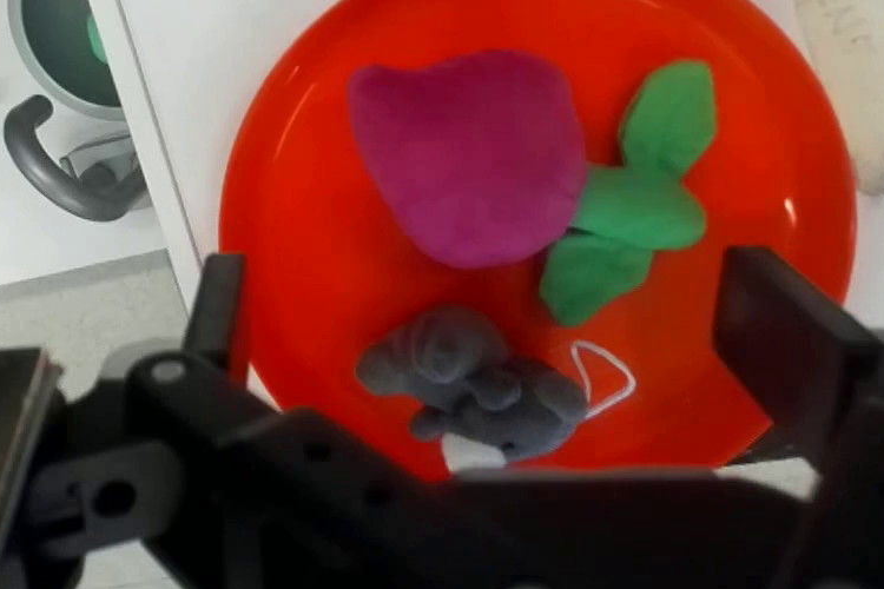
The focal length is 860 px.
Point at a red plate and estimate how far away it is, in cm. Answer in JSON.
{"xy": [591, 1], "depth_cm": 25.1}
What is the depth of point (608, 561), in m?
0.082
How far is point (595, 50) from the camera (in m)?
0.256
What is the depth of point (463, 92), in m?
0.228
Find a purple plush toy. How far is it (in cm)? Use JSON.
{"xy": [464, 125], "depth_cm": 22.7}
